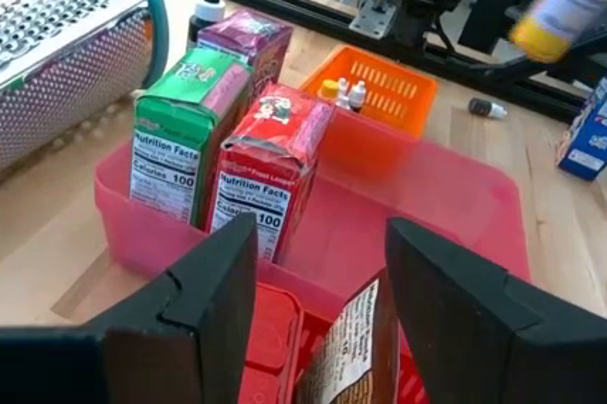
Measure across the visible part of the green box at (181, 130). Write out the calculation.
Physical size ≈ 9.3 cm
Edges: (153, 208), (210, 50)
Size in the image = √((210 - 153)² + (208 - 50)²) = 168 px
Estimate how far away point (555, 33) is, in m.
0.302
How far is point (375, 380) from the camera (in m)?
0.131
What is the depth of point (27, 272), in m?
0.267
